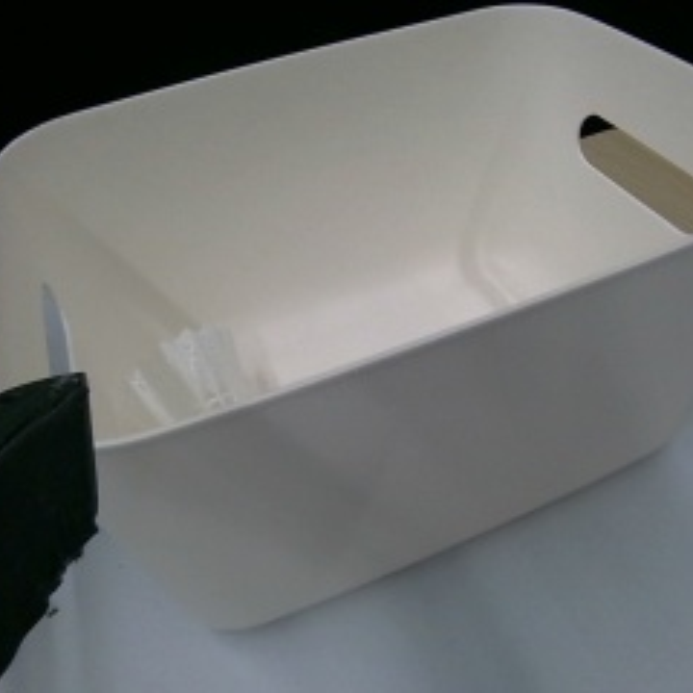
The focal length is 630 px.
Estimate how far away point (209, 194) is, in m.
0.30
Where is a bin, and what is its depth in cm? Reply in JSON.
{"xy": [420, 420], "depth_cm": 17.7}
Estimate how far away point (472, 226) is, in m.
0.37
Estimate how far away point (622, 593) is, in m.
0.25
